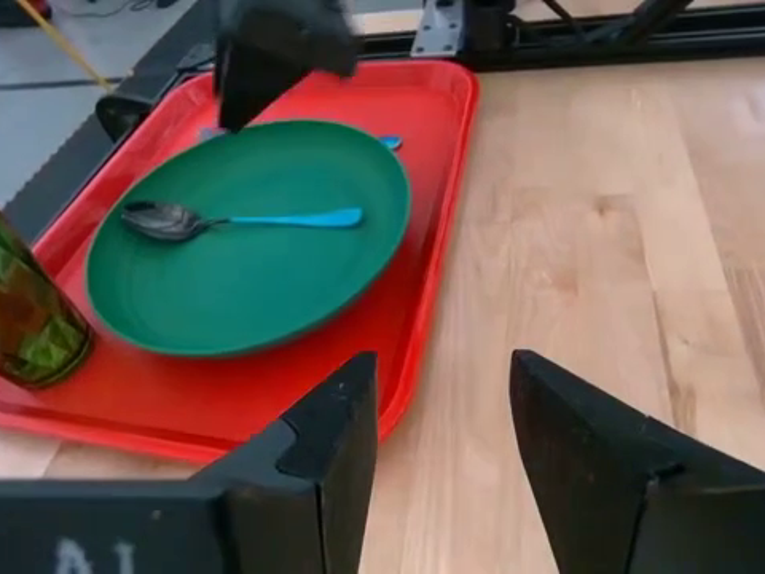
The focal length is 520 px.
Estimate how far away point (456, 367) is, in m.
0.327
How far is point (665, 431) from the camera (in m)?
0.069
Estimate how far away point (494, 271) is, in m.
0.373
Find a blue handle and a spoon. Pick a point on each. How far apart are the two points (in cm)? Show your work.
Blue handle: pixel (346, 217), depth ≈ 41.7 cm
Spoon: pixel (164, 222), depth ≈ 43.0 cm
Offset in the image plane ≈ 15.3 cm
Depth offset = 43.0 − 41.7 = 1.3 cm
Total distance = √(offset in the image plane² + depth offset²) = √(15.3² + 1.3²) = 15.4 cm
